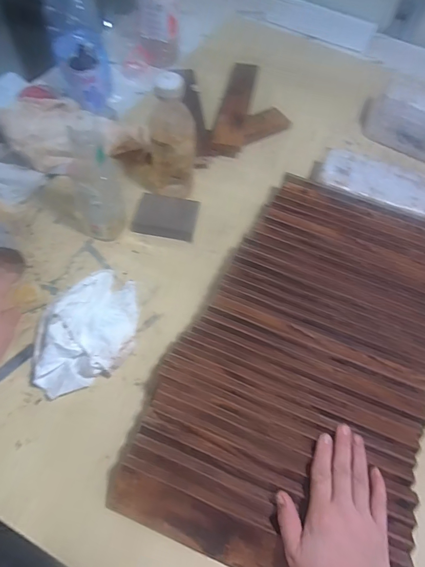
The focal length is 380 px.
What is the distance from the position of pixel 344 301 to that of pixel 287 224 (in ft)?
0.48

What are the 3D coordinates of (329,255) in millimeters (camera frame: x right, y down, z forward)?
(174, -42, 561)

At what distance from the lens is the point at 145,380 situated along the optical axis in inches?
19.93

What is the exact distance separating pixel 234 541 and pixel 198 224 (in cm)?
45.0

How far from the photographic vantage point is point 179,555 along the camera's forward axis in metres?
0.42

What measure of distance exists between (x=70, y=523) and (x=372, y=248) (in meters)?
0.54

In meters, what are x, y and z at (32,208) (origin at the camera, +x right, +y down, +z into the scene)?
(-0.310, -0.129, 0.647)

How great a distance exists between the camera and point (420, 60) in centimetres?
102.8

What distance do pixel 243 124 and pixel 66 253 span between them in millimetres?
435

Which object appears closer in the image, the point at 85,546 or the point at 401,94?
the point at 85,546

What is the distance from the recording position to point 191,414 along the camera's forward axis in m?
0.44

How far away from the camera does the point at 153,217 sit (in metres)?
0.64

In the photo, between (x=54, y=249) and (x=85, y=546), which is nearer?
(x=85, y=546)

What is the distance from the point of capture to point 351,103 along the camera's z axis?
34.45 inches

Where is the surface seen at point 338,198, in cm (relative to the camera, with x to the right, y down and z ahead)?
(21.0, -14.1, 62.8)

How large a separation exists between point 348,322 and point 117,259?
364 millimetres

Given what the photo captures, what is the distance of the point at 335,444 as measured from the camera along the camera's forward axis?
0.42 m

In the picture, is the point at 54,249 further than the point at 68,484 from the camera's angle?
Yes

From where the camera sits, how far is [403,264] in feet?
1.86

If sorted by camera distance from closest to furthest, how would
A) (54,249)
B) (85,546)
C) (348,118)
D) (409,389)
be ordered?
(85,546)
(409,389)
(54,249)
(348,118)

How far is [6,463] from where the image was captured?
446 millimetres

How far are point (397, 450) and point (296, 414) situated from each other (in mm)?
119

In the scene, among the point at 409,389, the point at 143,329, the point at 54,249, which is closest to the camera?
the point at 409,389
